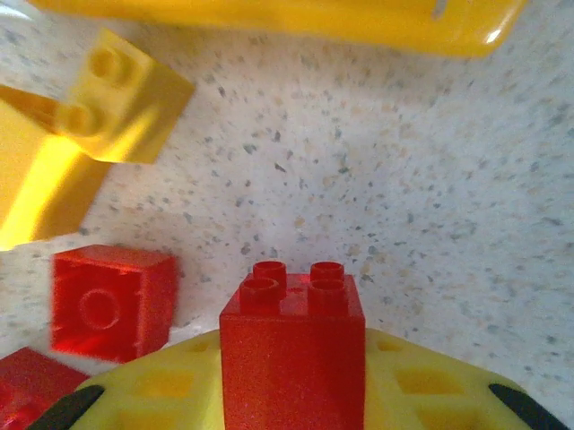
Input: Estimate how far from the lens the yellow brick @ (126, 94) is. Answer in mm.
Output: 91 mm
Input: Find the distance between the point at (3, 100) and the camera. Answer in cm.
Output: 9.5 cm
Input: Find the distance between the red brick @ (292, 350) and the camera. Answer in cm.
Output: 7.3 cm
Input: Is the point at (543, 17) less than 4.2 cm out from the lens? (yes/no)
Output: No
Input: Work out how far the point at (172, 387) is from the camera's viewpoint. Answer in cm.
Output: 7.1 cm
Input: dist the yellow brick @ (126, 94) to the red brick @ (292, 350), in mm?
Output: 76 mm
